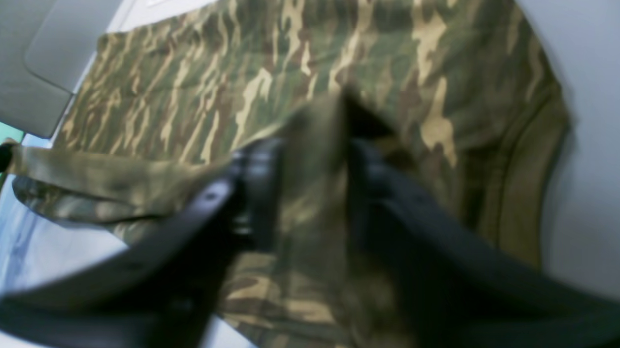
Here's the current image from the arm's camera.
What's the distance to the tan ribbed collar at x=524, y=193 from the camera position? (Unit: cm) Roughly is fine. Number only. 15
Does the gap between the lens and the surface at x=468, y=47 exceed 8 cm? Yes.
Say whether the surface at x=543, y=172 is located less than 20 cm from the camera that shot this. Yes.
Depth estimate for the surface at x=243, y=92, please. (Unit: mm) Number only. 290
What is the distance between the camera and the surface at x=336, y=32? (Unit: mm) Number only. 254
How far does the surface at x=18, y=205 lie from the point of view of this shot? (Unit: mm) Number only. 486
